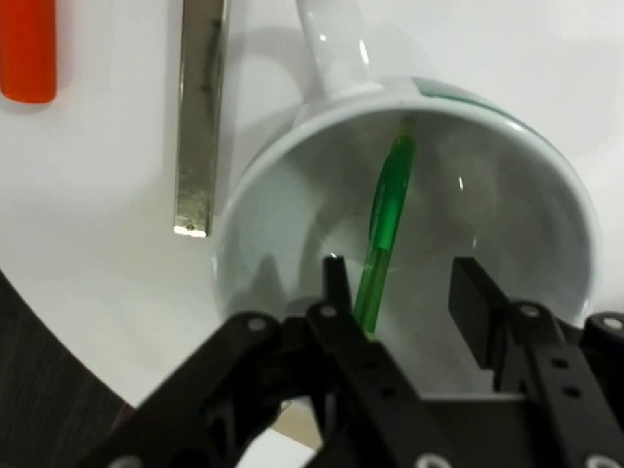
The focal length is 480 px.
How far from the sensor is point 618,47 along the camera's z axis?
0.193m

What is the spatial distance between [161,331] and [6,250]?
0.295ft

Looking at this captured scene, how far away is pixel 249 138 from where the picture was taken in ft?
0.716

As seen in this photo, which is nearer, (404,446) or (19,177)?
(404,446)

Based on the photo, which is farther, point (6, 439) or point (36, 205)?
point (6, 439)

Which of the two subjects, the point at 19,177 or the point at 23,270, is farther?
the point at 23,270

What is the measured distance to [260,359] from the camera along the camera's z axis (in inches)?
4.35

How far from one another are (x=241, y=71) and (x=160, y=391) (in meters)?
0.150

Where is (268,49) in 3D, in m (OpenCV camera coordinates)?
(-0.019, -0.078, 0.201)

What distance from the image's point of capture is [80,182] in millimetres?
231

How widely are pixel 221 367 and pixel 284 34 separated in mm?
148

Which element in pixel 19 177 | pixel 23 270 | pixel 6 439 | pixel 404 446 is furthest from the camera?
pixel 6 439

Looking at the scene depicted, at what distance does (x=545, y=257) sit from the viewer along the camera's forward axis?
18.8 cm

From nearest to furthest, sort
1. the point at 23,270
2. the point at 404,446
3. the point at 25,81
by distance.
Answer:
the point at 404,446
the point at 25,81
the point at 23,270

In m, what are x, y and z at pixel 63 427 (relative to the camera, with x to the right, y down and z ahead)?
(-0.692, 0.539, 1.324)

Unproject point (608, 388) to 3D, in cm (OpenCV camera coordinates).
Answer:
(7.2, 3.8, 11.6)

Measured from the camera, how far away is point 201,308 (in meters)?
0.262

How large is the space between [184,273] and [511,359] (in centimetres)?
18.2

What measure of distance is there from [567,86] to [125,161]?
198 mm

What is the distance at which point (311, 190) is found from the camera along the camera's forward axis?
21.5 centimetres

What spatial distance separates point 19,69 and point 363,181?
0.149 m

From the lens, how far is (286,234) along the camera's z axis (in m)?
0.209

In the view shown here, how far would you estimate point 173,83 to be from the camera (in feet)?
0.684
